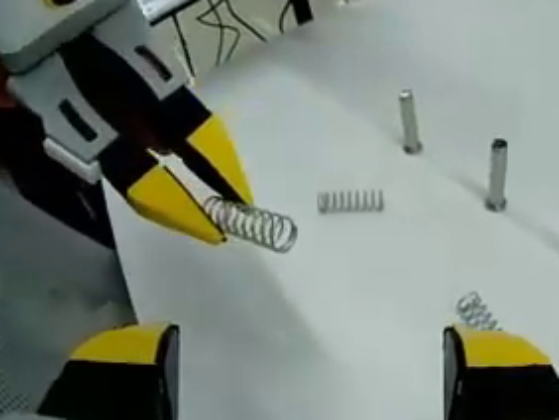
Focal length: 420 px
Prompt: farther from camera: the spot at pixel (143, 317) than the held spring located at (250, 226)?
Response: Yes.

